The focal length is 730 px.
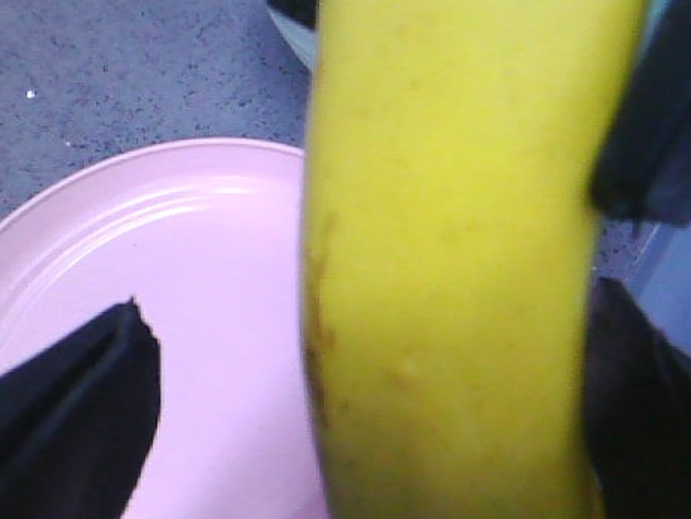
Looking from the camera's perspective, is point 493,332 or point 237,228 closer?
point 493,332

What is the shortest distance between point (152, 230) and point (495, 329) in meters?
0.27

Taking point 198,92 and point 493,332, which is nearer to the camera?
point 493,332

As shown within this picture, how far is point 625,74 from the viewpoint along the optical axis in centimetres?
6.8

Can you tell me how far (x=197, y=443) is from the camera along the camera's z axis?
0.902 ft

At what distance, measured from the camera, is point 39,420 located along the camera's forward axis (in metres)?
0.09

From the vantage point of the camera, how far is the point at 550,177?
0.228 feet

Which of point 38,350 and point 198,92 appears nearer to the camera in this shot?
point 38,350

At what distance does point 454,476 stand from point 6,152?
342mm

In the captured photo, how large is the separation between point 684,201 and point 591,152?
0.041 feet

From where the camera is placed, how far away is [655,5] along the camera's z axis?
2.63 inches

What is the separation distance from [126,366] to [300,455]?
0.17 metres

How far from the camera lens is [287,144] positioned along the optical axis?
34.8cm

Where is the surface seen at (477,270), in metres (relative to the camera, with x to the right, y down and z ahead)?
(0.013, 0.001, 0.071)

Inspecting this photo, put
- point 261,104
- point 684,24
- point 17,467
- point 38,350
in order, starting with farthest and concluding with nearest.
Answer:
1. point 261,104
2. point 38,350
3. point 17,467
4. point 684,24

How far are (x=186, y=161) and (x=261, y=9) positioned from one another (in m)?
0.13

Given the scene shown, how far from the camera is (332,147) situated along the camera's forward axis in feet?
0.24

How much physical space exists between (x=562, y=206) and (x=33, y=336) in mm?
274

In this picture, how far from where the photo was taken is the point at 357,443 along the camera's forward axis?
7.9 centimetres

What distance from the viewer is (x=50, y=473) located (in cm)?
8.9

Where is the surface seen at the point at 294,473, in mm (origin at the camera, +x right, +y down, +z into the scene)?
(-17, 74, 265)

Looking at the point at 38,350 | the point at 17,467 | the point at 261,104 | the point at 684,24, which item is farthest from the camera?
the point at 261,104

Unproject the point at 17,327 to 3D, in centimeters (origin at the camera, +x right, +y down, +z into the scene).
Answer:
(-12.9, 2.6, 30.3)
